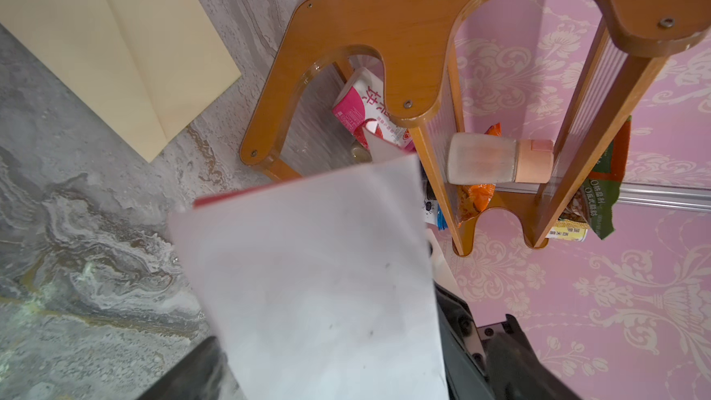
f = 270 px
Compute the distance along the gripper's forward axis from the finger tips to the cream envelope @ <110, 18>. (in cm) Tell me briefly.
Looks like 12.7 cm.
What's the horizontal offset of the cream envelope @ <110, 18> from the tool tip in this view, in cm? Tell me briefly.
From here, 14.7 cm to the left.
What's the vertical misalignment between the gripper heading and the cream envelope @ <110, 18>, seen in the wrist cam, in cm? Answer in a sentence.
Go 10.1 cm up.
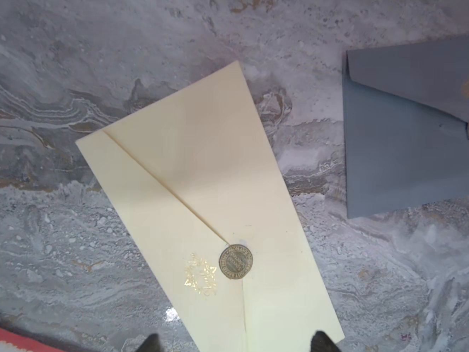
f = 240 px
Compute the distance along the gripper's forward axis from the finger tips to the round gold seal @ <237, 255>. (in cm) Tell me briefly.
Looks like 8.1 cm.
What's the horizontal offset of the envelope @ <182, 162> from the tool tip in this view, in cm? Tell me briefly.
From here, 3.7 cm to the left.
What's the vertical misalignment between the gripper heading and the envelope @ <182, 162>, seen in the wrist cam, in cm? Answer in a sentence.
Go 4.2 cm up.
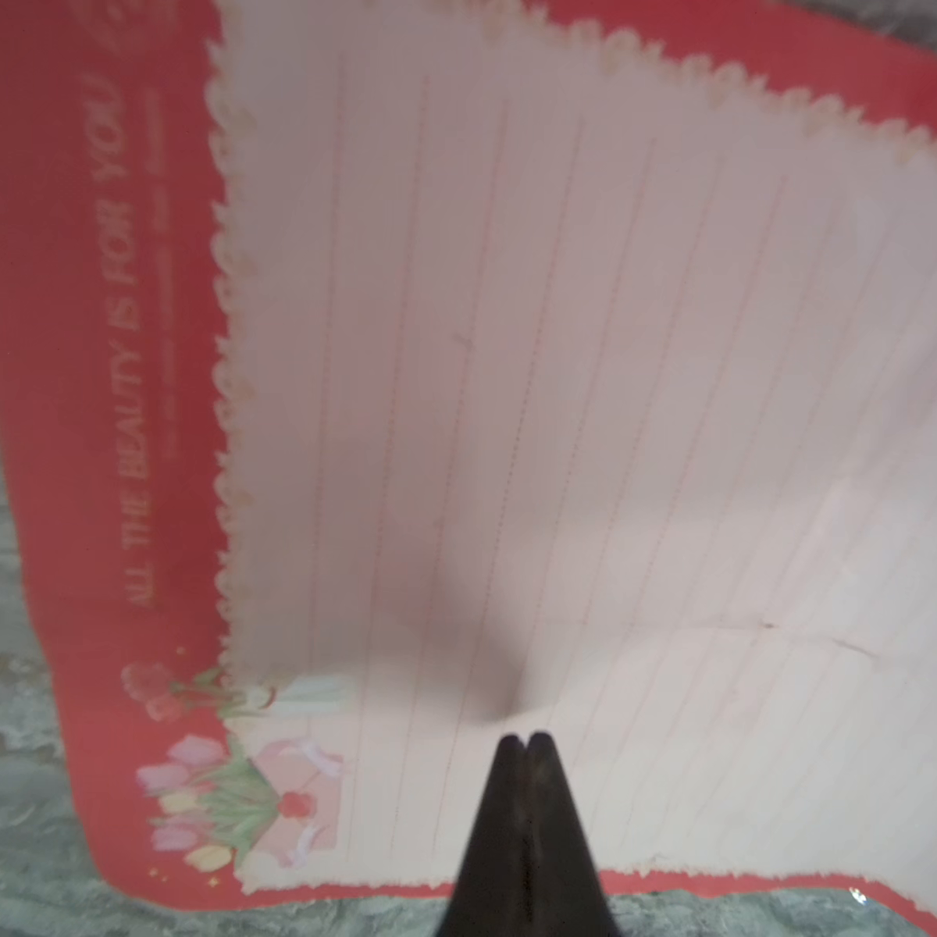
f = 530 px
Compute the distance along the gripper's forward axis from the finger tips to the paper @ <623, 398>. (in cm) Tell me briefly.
Looks like 1.1 cm.
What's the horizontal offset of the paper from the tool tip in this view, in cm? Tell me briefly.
From here, 1.4 cm to the right.
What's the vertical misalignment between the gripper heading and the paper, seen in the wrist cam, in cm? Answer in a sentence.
Go 6.1 cm up.
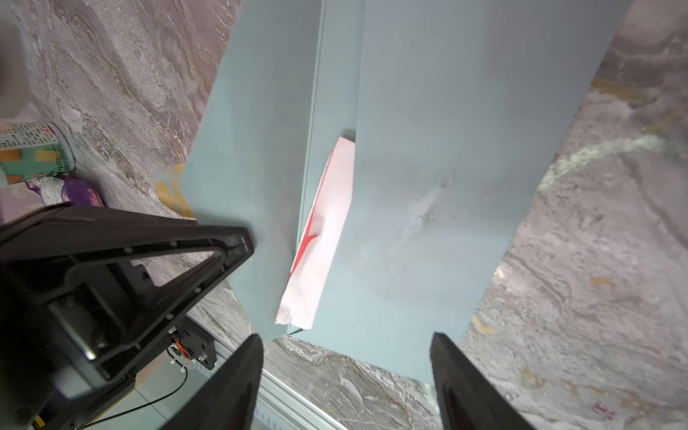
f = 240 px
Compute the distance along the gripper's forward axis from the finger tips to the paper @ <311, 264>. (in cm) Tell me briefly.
Looks like 6.8 cm.
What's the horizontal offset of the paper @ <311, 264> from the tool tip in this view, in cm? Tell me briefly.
From here, 2.3 cm to the left.
